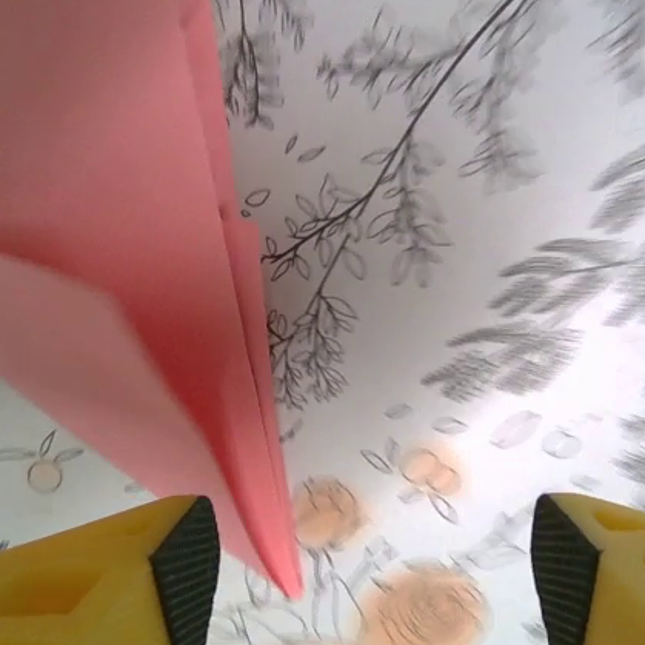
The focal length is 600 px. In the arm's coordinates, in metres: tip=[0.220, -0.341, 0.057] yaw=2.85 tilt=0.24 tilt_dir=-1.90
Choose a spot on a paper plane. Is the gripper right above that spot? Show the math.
Paper plane: pixel (66, 210)
Going straight down, the gripper lands at: (370, 415)
Gap right in the picture: about -0.061 m
Gap up in the picture: about 0.046 m
Picture right, in the arm's axes = (cos(yaw), sin(yaw)) = (cos(2.85), sin(2.85)) = (-0.958, 0.287)
Picture up, in the arm's axes = (-sin(yaw), cos(yaw)) = (-0.287, -0.958)
Move = gap right * picture right + gap up * picture up = -0.061 * (-0.958, 0.287) + 0.046 * (-0.287, -0.958) = (0.045, -0.062) m
New position = tip + move = (0.220, -0.341) + (0.045, -0.062) = (0.265, -0.403) m
Distance to move = sqrt(0.045^2 + (-0.062)^2) = 0.077 m
Lined up (within 0.02 m)? 0.077 >= 0.02, so no
